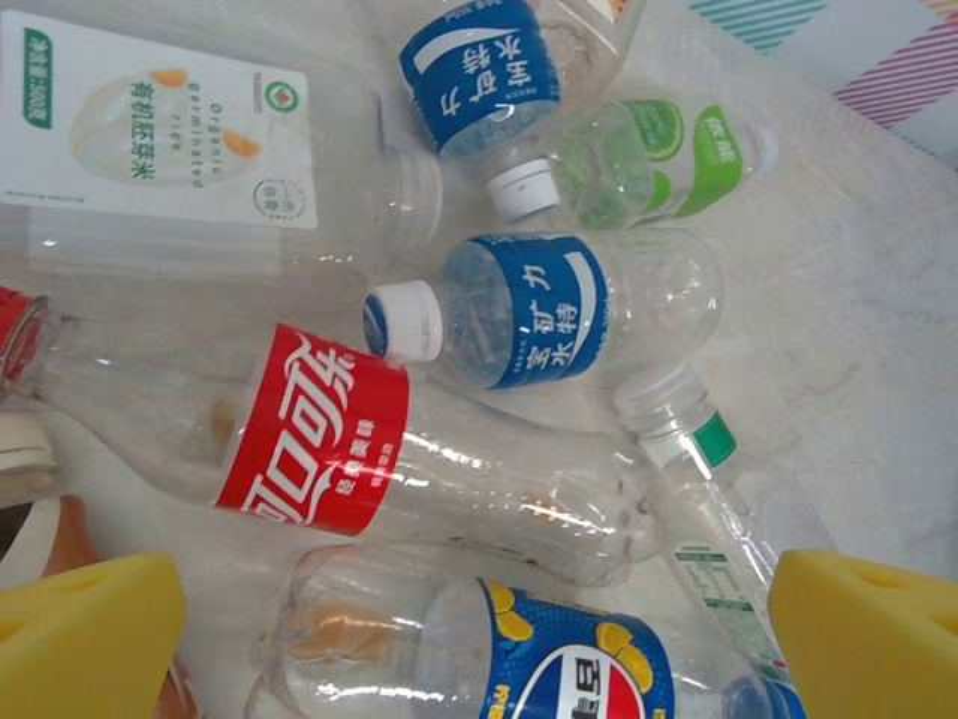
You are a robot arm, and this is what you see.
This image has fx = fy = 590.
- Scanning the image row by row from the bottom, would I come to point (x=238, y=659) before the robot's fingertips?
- yes
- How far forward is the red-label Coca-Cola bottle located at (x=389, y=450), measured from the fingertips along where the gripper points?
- 0.082 m
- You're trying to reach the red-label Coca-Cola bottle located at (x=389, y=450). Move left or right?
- left
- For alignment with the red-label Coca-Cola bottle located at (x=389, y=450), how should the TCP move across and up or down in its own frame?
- left: 0.025 m, down: 0.031 m
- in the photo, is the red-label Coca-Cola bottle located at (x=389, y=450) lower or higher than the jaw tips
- higher
